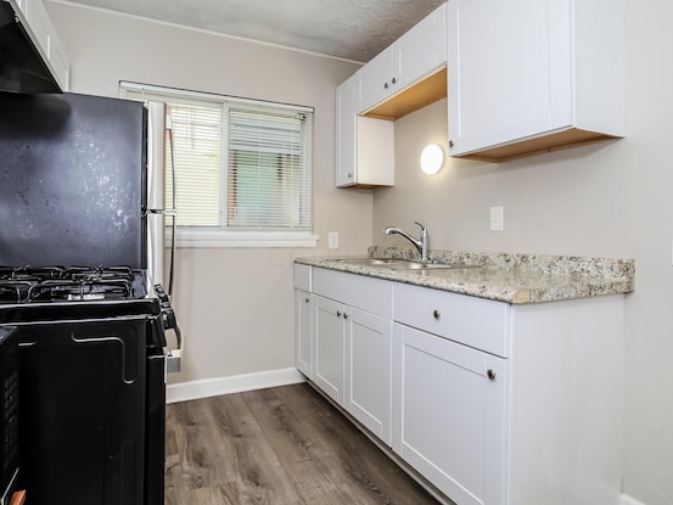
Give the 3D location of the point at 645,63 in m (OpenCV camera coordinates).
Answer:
(1.07, -0.65, 1.44)

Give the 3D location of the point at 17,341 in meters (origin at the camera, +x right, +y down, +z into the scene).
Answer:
(-0.63, 0.18, 0.85)

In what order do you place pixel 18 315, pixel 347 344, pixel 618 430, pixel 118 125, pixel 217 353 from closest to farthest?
1. pixel 18 315
2. pixel 618 430
3. pixel 118 125
4. pixel 347 344
5. pixel 217 353

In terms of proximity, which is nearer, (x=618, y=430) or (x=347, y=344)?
(x=618, y=430)

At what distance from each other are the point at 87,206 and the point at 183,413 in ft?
4.44

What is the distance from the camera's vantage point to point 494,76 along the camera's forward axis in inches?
64.1

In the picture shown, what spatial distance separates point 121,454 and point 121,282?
450 mm

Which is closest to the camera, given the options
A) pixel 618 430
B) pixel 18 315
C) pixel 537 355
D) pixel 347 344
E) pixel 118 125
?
pixel 18 315

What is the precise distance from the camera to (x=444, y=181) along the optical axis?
7.93 ft

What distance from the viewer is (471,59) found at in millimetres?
1740

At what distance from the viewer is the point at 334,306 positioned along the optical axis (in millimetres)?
2323

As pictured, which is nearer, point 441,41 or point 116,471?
point 116,471

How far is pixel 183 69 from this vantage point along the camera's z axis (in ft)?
8.62

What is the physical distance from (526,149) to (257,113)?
179 cm

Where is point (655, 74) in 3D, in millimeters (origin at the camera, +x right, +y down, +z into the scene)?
(1083, -603, 1412)

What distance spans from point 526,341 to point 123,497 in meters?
1.11

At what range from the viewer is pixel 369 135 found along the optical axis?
9.18ft

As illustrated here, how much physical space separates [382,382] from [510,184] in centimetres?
109

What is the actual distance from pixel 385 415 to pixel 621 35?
67.8 inches

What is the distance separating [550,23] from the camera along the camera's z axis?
55.6 inches

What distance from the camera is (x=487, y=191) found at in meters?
2.11

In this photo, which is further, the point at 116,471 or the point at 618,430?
the point at 618,430

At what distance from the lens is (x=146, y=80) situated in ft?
8.33
